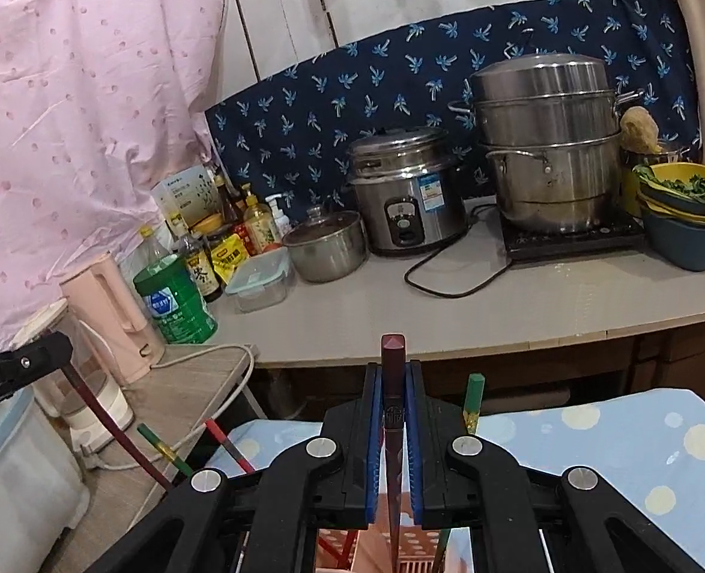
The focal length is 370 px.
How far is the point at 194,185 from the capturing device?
3.445ft

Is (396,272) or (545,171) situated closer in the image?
(545,171)

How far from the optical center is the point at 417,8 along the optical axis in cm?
82.7

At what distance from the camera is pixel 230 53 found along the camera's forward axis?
1028mm

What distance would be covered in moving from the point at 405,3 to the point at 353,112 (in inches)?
14.64

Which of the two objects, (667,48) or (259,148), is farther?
(259,148)

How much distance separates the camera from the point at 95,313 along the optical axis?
56.8 cm

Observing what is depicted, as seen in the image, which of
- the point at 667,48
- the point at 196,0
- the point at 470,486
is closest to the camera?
the point at 470,486

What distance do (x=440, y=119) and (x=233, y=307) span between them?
2.298 feet

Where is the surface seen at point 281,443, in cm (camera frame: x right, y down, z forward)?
(-10.5, 22.0, 48.8)

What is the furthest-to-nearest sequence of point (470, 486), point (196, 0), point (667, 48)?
point (196, 0) → point (667, 48) → point (470, 486)

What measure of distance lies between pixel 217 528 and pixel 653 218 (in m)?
0.70

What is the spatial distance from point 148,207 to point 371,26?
0.82 metres

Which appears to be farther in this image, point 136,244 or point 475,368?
point 136,244

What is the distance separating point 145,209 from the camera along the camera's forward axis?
0.91 m

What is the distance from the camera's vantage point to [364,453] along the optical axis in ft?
0.25

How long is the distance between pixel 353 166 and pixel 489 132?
307 mm

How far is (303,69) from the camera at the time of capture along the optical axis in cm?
90.8

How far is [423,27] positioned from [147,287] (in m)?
0.88

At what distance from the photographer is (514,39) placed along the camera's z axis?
0.71 meters

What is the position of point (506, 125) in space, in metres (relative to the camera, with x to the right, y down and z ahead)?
(0.256, -0.276, 0.552)

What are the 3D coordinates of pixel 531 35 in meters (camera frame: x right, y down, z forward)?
(0.423, -0.629, 0.689)

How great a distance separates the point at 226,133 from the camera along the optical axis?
1.09m
